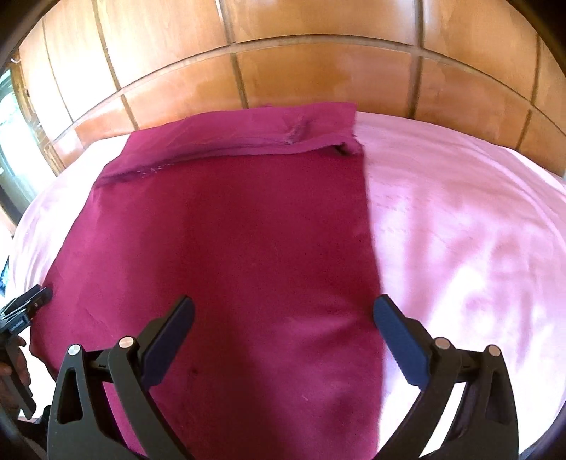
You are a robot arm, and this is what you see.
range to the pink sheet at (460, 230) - 15 centimetres
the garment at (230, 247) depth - 16 centimetres
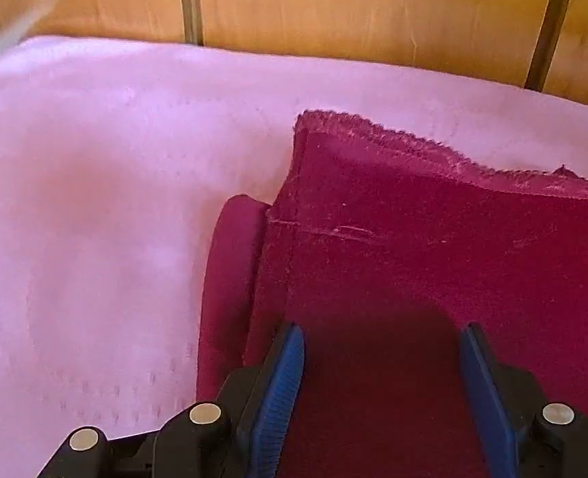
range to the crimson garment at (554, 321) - 13 centimetres
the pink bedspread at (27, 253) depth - 21 centimetres
